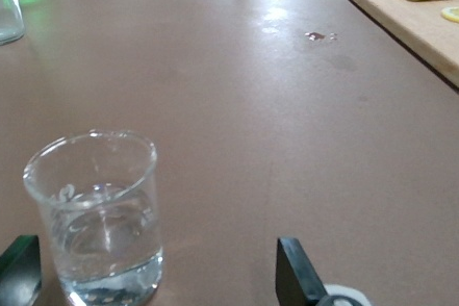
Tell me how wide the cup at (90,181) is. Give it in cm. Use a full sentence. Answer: A grasp on the cup at (90,181) requires a jaw opening of about 4.4 cm.
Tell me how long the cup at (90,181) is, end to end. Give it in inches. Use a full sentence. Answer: Measured end to end, the cup at (90,181) is approximately 3.1 in.
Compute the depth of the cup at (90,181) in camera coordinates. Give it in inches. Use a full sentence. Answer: Along the camera's viewing axis, the cup at (90,181) is 7.2 in out.
